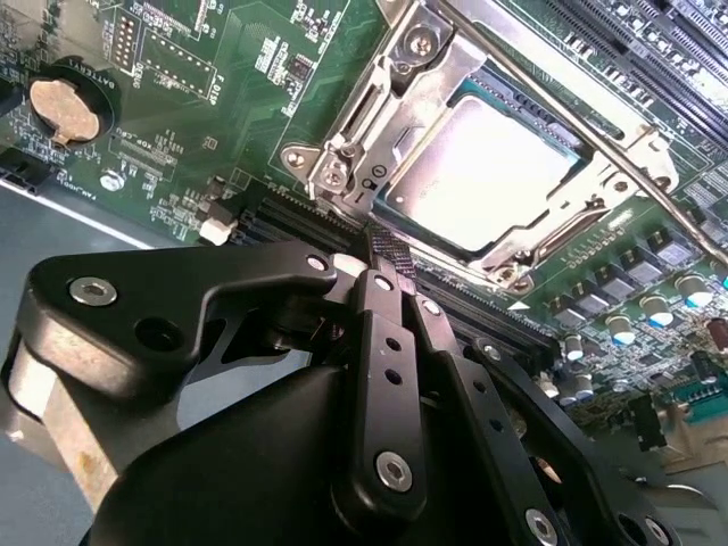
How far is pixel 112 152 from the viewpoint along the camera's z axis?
150 mm

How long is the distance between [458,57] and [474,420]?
0.271 feet

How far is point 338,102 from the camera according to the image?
0.415 ft

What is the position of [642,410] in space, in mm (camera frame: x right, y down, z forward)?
(131, 65, 209)

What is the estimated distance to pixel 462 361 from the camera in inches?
3.97

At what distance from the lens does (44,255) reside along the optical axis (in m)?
0.150

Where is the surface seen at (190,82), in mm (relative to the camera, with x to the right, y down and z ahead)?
(-49, -54, 128)

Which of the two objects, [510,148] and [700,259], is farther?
[700,259]

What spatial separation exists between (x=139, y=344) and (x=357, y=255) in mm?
94

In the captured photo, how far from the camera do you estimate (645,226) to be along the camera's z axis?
0.142m

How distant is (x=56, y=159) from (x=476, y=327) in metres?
0.167

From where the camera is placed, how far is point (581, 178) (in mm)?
124

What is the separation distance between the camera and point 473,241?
0.147m

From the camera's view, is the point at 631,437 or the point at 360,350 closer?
the point at 360,350

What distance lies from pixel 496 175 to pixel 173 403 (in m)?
0.101

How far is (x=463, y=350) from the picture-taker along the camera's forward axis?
0.118 m

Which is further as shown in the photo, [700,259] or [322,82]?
[700,259]
